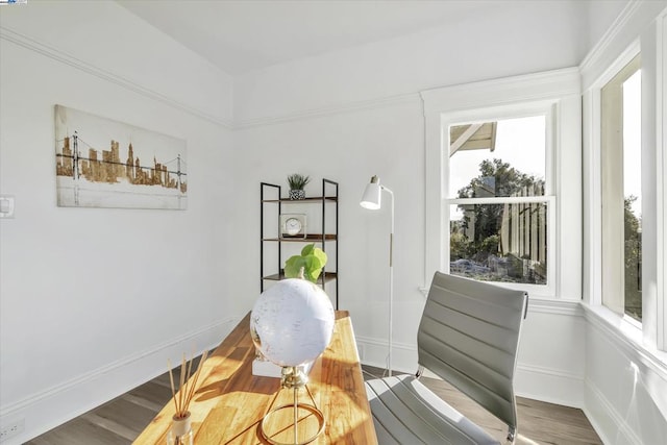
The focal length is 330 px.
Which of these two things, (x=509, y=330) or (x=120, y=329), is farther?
(x=120, y=329)

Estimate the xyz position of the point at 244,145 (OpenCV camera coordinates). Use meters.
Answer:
(-0.95, -0.82, 3.47)

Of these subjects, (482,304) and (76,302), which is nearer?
(482,304)

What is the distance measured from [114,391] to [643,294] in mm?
3262

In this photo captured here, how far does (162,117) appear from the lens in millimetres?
2766

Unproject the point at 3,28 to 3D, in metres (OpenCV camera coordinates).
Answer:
(-1.83, -1.07, 1.80)

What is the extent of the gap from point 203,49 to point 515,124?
278cm

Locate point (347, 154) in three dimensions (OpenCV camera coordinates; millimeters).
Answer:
(128, -616, 2955)

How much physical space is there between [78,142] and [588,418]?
379cm

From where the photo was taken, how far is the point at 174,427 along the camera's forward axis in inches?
27.6

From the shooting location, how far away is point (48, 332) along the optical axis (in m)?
2.02

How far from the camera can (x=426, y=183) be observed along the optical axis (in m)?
2.66

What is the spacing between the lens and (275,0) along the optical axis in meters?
2.37

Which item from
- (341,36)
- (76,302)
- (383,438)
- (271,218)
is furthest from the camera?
(271,218)

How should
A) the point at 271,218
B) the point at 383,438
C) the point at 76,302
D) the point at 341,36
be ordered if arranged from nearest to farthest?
the point at 383,438
the point at 76,302
the point at 341,36
the point at 271,218

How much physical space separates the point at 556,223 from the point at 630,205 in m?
0.55

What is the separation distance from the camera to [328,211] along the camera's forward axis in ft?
10.0

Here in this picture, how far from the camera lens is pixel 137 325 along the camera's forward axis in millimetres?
2553

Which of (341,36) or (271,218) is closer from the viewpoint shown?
(341,36)

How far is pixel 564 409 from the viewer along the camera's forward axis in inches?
87.3

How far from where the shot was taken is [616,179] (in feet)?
6.35

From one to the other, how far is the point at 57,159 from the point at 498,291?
2.62m

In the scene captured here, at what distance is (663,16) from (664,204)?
817mm
